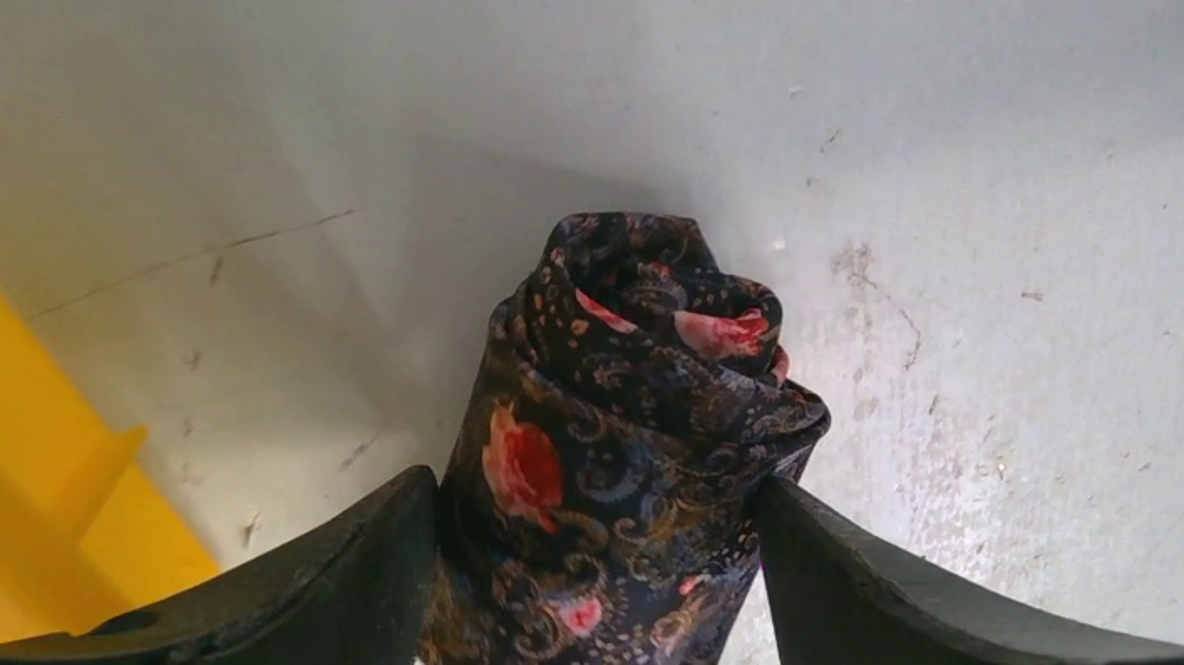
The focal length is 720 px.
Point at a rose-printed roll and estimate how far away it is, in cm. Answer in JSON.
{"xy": [640, 414], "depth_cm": 12.0}
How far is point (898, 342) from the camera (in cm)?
18.4
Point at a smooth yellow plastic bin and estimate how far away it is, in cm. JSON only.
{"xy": [42, 543], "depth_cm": 9.7}
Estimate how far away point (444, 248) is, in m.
0.14
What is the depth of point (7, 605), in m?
0.09
